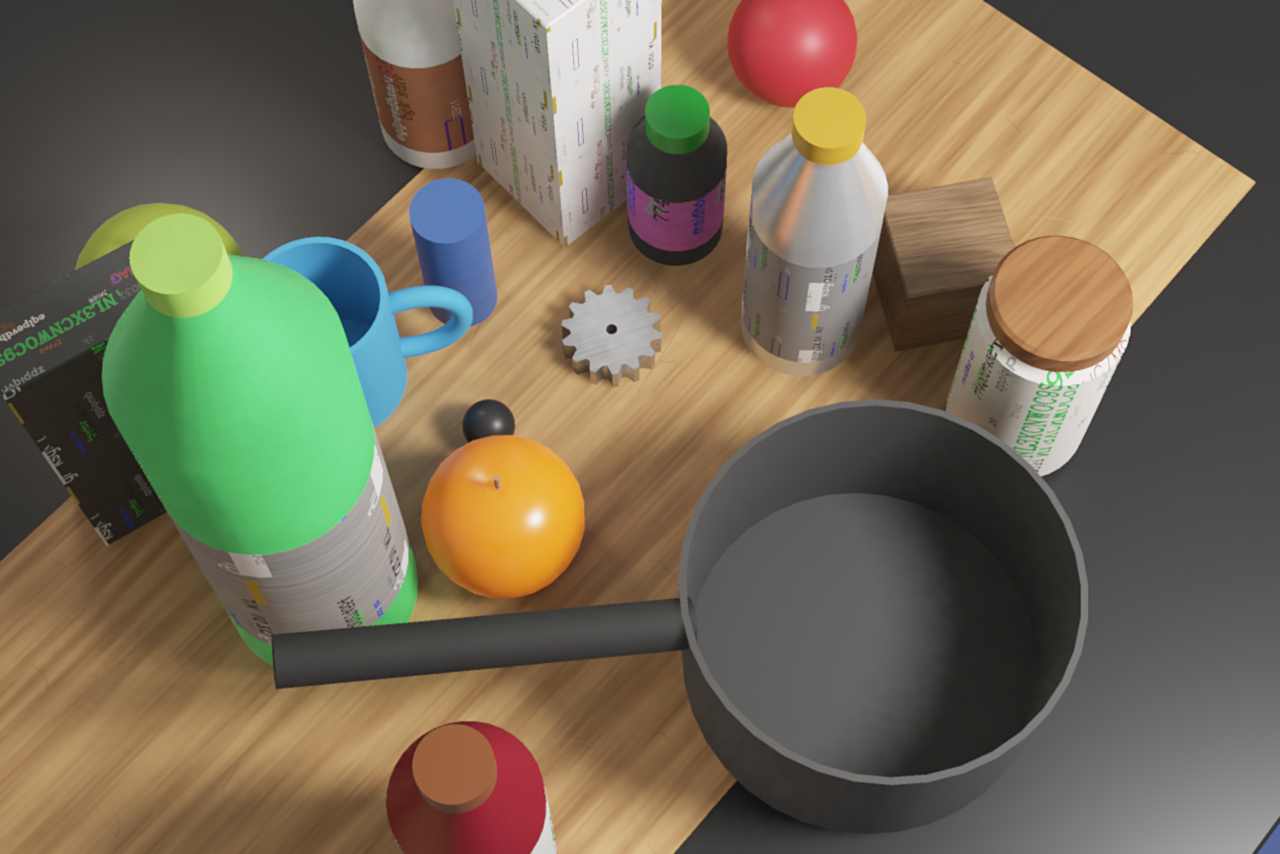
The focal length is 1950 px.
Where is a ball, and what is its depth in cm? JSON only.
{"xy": [487, 420], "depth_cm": 92.2}
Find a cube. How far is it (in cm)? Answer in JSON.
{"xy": [938, 259], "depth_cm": 92.1}
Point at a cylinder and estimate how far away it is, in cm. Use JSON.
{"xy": [454, 244], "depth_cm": 89.8}
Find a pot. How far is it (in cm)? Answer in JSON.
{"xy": [822, 617], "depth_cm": 90.2}
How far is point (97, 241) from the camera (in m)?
0.913
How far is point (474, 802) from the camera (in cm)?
71.2
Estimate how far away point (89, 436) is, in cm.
83.6
